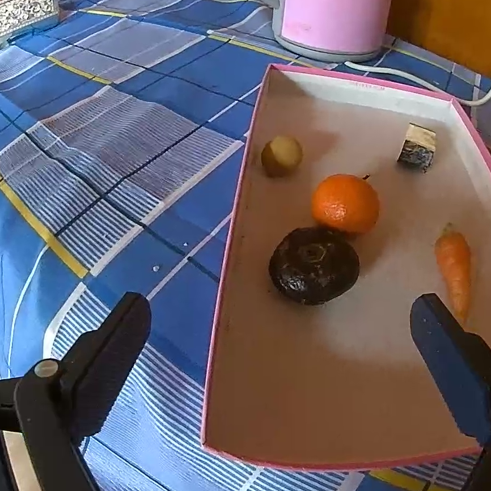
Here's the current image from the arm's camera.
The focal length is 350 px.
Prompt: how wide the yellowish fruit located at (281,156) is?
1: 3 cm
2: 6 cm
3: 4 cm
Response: 1: 3 cm

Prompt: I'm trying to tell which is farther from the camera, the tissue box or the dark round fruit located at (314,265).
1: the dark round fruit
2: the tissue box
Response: 2: the tissue box

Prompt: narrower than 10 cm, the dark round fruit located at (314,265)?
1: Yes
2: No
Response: 1: Yes

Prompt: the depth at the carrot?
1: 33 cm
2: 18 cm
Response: 2: 18 cm

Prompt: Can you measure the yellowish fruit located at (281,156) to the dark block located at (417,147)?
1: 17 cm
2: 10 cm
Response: 2: 10 cm

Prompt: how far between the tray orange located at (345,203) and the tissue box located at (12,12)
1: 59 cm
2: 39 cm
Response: 1: 59 cm

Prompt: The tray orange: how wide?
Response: 4 cm

